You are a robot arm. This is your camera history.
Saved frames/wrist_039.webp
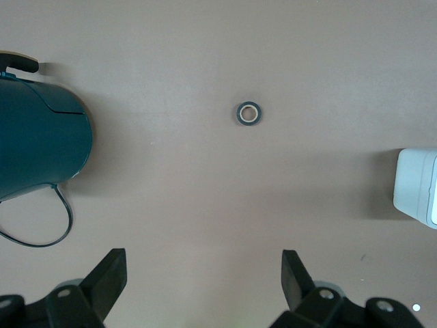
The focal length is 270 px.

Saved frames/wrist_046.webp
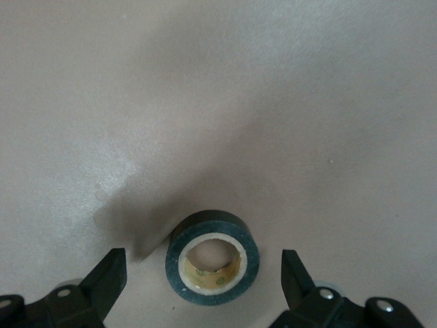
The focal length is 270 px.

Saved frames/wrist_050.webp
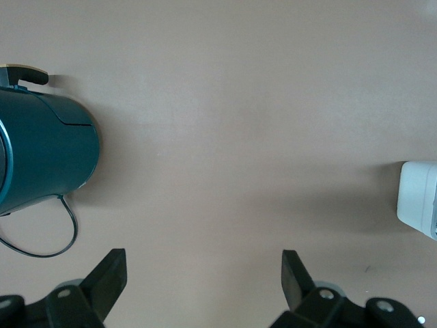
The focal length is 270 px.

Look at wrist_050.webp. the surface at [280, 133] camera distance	23.7 in.
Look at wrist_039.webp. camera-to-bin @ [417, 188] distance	20.0 in.
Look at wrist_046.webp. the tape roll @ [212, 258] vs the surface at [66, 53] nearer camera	The surface at [66, 53].
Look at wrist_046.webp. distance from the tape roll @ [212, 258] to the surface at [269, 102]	3.9 in.
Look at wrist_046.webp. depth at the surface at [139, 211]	6.1 in.
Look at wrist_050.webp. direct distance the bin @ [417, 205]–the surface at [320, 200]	7.4 in.
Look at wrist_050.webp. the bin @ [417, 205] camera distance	20.7 in.
